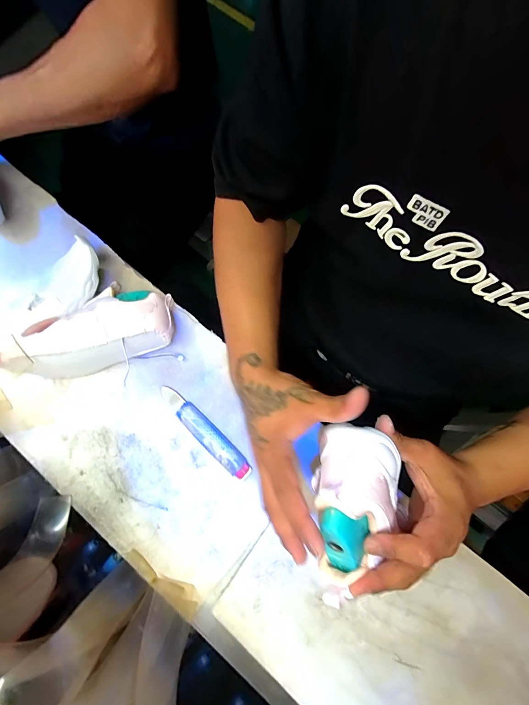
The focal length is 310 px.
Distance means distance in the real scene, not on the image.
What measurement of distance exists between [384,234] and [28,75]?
1.445 feet

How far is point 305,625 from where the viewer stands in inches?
15.10

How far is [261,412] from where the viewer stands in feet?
0.969

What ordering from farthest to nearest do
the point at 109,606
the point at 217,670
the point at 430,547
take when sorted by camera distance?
the point at 217,670 > the point at 109,606 > the point at 430,547

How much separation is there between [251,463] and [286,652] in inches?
8.79

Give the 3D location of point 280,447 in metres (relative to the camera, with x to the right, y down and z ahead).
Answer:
(0.015, 0.086, 0.281)

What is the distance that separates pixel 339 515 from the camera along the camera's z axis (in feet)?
0.828

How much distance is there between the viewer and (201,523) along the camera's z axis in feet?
1.343

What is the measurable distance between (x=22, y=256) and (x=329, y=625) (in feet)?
2.212

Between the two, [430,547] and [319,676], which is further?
[319,676]

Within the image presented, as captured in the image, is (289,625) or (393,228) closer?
(393,228)

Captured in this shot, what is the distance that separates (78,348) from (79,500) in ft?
0.670

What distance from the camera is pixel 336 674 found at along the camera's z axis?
37.6 centimetres

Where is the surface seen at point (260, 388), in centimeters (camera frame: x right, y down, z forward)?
(-0.4, 3.6, 30.9)

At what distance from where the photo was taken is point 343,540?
0.251 metres

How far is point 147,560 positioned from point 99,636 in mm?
90

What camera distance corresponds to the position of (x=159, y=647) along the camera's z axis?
1.069ft

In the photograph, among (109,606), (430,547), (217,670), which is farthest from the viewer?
(217,670)

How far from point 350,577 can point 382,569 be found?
0.030 m

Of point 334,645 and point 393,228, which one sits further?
point 334,645

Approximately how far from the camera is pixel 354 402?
25.9 centimetres

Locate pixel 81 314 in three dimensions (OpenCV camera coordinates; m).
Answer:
(-0.241, -0.050, 0.411)

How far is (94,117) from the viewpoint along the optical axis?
0.391 metres
